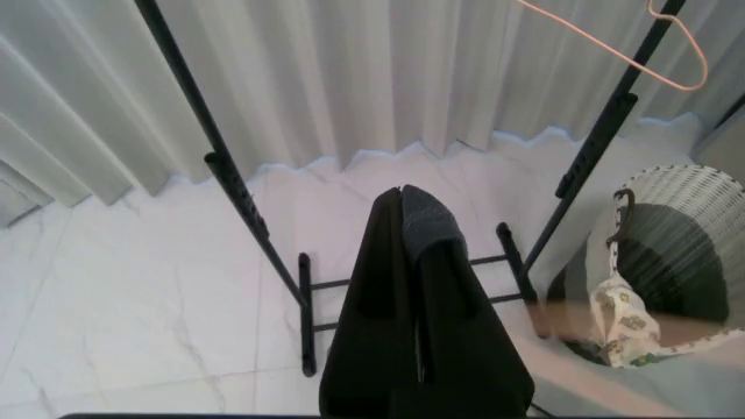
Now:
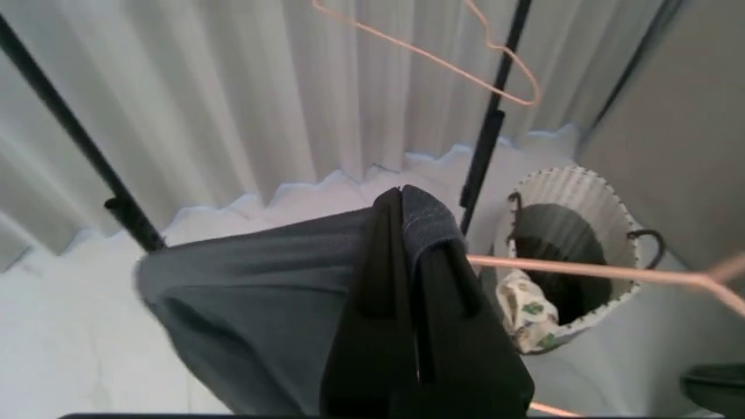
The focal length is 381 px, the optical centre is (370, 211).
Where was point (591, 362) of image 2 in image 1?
[681, 387]
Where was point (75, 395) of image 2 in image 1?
[160, 324]
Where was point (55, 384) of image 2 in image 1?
[145, 311]
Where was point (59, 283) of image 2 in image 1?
[153, 222]
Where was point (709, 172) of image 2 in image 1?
out of view
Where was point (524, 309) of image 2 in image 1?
[622, 321]
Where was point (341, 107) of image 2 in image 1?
[433, 76]
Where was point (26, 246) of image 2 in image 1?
[128, 184]
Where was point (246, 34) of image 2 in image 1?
out of view
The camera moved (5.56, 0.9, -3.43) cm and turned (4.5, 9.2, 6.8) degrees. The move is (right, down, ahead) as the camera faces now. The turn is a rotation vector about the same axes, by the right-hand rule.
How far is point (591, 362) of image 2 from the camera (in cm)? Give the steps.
Match in image 1: (681, 387)
Lens distortion: small
With the camera's turn undone = (681, 387) rotated by (-4.5, -9.2, -6.8) degrees = (616, 370)
Shift in x = 616 - 591 = 25 px
Pixels from centre = 616 - 370 = 246 px
Depth = (focal length * move right - pixels from centre * move ahead) / shift = (381 * 5.56 - 246 * (-3.43)) / 25 = (2118.36 - (-843.78)) / 25 = 2962.14 / 25 = 118.5 cm
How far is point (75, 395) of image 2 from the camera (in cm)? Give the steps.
Match in image 1: (160, 324)
Lens distortion: small
With the camera's turn undone = (160, 324) rotated by (-4.5, -9.2, -6.8) degrees = (83, 404)
Shift in y = 404 - 395 = 9 px, too small to triangulate
Estimated depth ~ 111.4 cm
